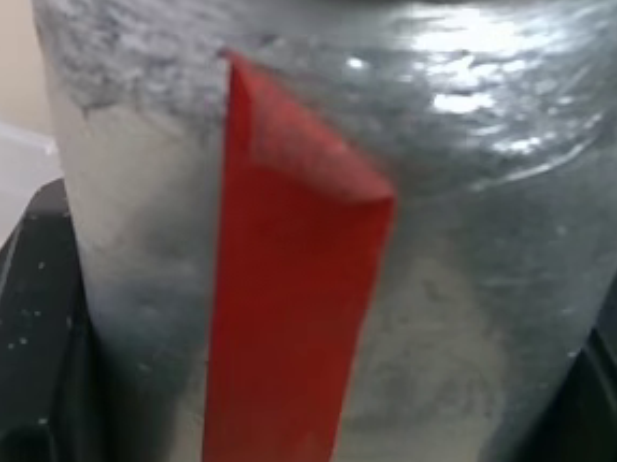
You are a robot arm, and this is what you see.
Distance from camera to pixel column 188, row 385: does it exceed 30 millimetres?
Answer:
yes
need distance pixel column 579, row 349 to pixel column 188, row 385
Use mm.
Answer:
Taking depth into account, pixel column 579, row 349 and pixel column 188, row 385 are 31 millimetres apart.
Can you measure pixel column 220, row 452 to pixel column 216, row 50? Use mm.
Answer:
Straight-line distance, pixel column 220, row 452 to pixel column 216, row 50: 31 millimetres.
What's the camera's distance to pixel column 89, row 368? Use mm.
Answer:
Seen from the camera, pixel column 89, row 368 lies at a depth of 68 millimetres.
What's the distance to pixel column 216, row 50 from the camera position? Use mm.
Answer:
Judging by eye, pixel column 216, row 50 is 51 millimetres from the camera.
